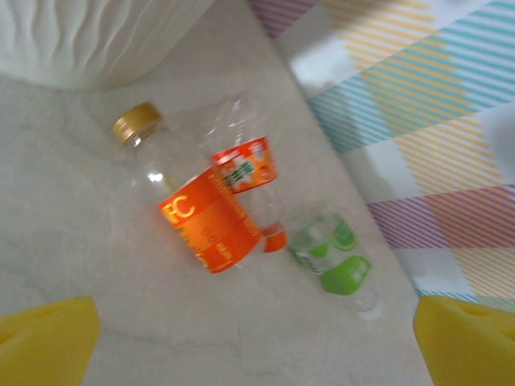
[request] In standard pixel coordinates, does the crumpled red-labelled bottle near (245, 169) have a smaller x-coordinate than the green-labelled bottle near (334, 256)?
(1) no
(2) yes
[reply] (2)
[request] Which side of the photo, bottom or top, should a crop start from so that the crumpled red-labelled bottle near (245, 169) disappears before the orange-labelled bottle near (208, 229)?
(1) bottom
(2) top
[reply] (2)
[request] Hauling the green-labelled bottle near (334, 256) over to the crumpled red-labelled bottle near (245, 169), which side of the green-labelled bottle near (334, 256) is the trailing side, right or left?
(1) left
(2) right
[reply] (2)
